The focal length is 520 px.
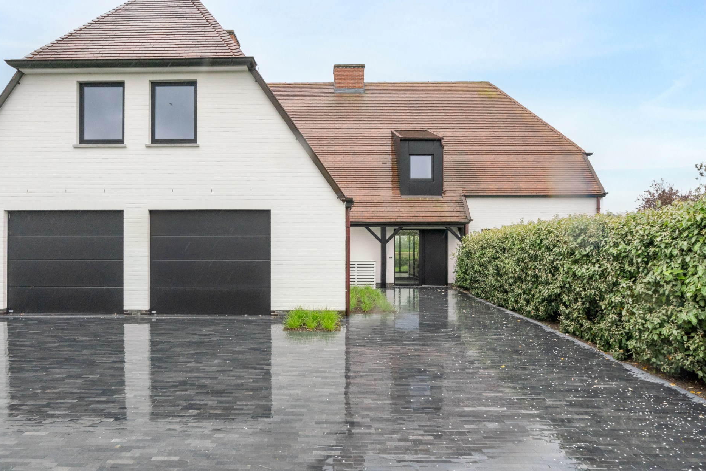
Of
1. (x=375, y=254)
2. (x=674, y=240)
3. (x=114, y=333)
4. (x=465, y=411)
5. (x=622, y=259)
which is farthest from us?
(x=375, y=254)

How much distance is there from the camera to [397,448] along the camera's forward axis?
4146 millimetres

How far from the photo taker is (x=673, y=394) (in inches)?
229

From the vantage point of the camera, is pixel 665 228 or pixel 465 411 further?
pixel 665 228

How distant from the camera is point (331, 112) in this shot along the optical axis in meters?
22.4

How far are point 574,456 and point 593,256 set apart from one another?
16.2 feet

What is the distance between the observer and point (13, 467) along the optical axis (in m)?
3.65

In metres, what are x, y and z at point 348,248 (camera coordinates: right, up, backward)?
(-0.10, -0.29, -11.67)

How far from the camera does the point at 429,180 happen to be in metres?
20.1

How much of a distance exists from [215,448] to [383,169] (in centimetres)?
1712

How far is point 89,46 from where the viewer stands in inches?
449

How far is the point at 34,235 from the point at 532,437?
37.1ft

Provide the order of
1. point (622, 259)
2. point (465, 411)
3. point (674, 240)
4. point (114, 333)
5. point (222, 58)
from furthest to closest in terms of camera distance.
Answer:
point (222, 58), point (114, 333), point (622, 259), point (674, 240), point (465, 411)

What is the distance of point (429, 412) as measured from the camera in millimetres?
5076

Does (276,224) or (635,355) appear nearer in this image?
(635,355)

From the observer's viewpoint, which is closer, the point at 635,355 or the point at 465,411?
the point at 465,411

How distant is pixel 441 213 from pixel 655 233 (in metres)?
12.8

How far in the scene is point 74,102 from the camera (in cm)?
1132

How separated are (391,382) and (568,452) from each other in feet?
7.71

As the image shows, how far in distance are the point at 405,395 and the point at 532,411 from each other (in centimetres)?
127

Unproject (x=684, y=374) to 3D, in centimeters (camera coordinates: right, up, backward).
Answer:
(404, -169, -653)

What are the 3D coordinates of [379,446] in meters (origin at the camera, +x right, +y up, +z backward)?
(0.21, -1.70, -4.19)

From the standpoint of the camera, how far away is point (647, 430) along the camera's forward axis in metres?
4.68
